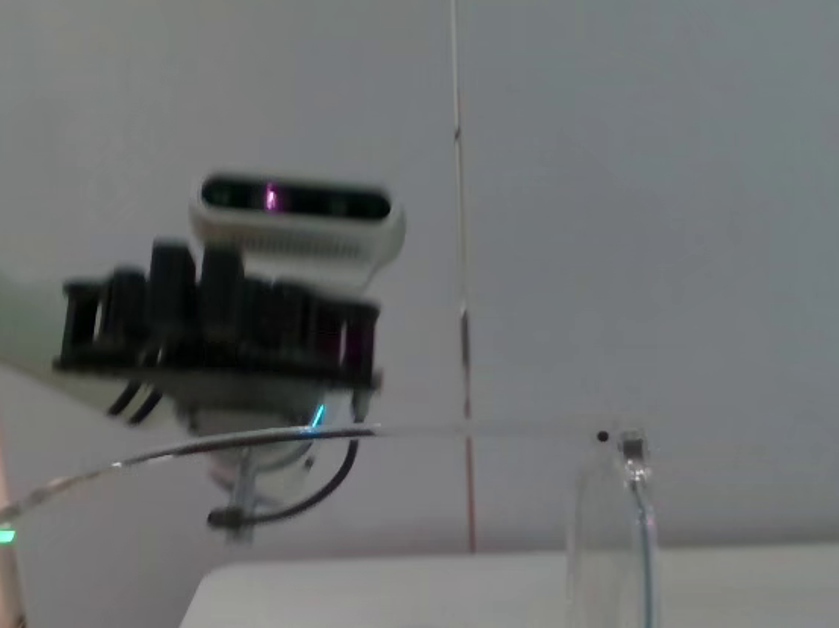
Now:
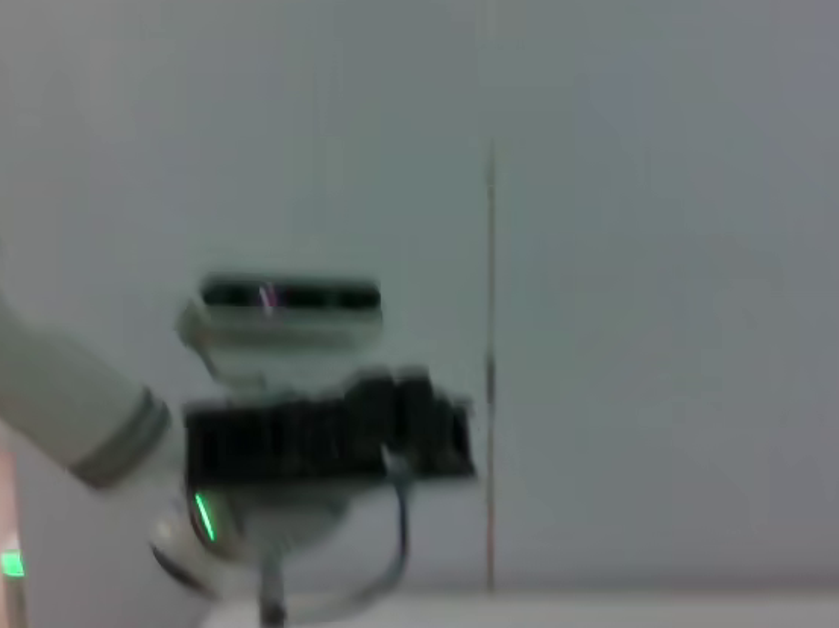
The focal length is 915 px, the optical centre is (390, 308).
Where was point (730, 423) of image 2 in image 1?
[699, 379]
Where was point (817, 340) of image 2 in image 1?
[782, 296]
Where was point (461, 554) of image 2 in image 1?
[443, 512]
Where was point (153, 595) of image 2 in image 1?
[144, 560]
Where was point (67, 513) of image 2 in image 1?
[56, 484]
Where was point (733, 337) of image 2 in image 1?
[701, 295]
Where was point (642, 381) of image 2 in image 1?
[614, 340]
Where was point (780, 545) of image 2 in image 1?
[749, 494]
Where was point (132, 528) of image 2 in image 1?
[121, 497]
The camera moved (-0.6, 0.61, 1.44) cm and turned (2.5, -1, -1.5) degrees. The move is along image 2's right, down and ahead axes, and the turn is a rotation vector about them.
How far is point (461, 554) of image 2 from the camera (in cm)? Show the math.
Same point in image 1: (443, 512)
Lens distortion: small
Corrected for the turn = (443, 512) rotated by (-2.5, 1, 1.5) degrees = (454, 556)
Shift in x = 454 − 461 = -7 px, too small to triangulate
Depth by eye ≈ 79.7 cm
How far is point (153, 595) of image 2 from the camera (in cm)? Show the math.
Same point in image 1: (144, 560)
Lens distortion: small
Corrected for the turn = (144, 560) rotated by (-2.5, 1, 1.5) degrees = (151, 596)
Shift in x = 151 − 153 = -2 px, too small to triangulate
Depth by eye ≈ 80.2 cm
